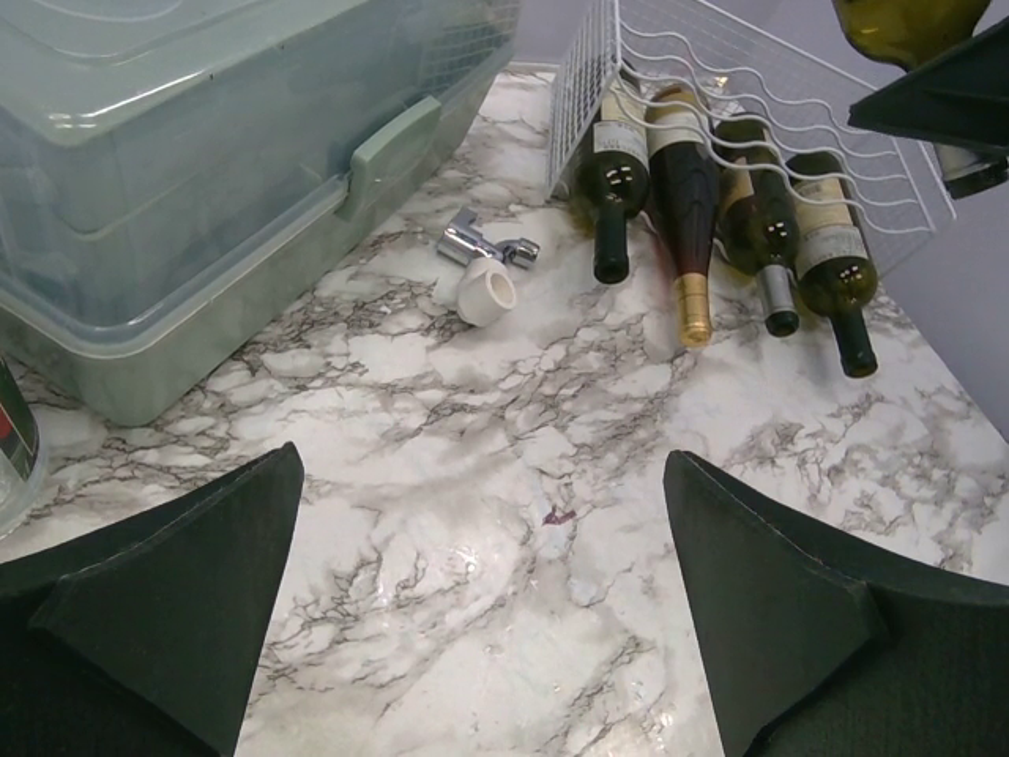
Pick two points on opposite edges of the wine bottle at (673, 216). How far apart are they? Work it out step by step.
Actual size ≈ 6.0 cm
Opposite edges: (651, 217), (715, 215)
Size in the image = √((715 − 651)² + (217 − 215)²) = 64 px
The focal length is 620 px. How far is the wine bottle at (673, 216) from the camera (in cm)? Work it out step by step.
Depth = focal length × actual size / size in the image = 620 × 6.0 / 64 = 58.1 cm
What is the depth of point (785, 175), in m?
0.63
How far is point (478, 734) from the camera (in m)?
0.34
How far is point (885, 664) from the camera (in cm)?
6.3
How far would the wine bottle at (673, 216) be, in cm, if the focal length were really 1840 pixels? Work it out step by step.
Depth = focal length × actual size / size in the image = 1840 × 6.0 / 64 = 172.5 cm
